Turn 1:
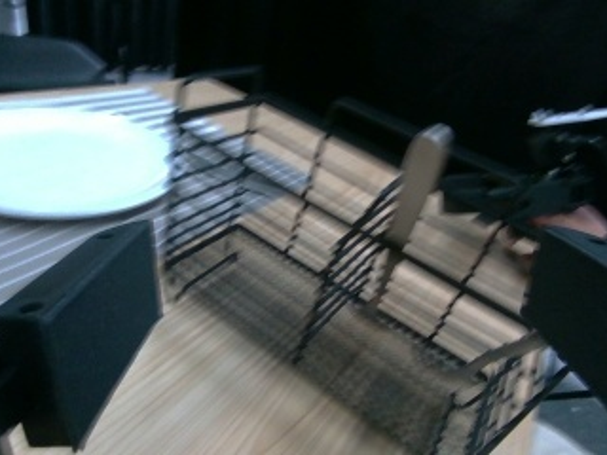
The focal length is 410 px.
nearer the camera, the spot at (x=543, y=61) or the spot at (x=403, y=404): the spot at (x=403, y=404)
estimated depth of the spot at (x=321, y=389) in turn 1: 0.251 m
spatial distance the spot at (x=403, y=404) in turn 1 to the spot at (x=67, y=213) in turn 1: 0.270 m
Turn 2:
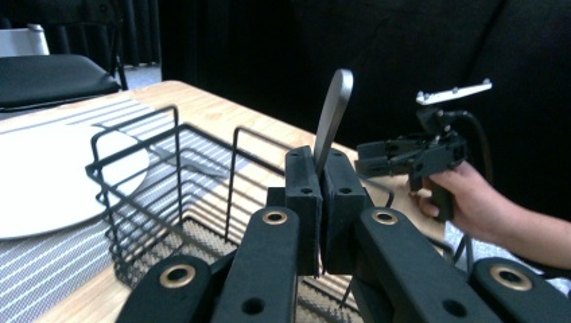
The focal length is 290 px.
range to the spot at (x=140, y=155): 0.374 m
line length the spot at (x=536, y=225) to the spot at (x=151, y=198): 0.441 m
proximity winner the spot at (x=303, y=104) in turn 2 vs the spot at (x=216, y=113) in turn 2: the spot at (x=216, y=113) in turn 2
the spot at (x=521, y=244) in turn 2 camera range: 0.333 m
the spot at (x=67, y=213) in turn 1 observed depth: 0.301 m
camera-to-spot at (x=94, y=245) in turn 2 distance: 0.272 m
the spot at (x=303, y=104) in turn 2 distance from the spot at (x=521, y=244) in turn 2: 1.097 m
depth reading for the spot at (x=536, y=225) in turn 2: 0.327 m
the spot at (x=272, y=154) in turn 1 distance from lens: 0.512 m
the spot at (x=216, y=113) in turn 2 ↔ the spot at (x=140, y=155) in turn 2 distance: 0.205 m
